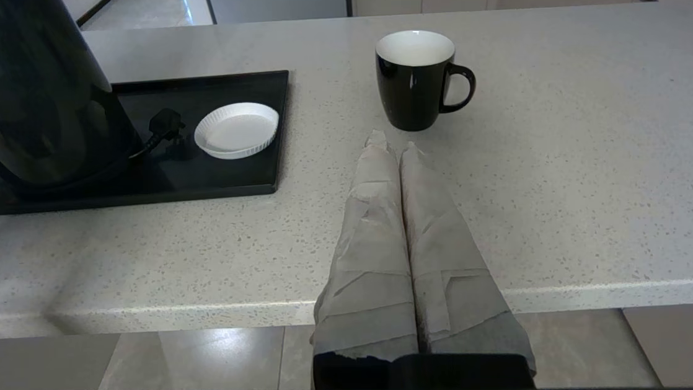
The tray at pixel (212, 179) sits 44 centimeters from the camera.
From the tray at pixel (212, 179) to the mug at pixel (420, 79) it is 25 centimeters.
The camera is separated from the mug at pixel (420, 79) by 42 centimeters.
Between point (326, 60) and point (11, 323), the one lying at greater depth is point (326, 60).
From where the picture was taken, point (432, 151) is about 45 centimeters away.
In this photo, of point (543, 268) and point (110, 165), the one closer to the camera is point (543, 268).
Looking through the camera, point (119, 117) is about 45 centimeters away.
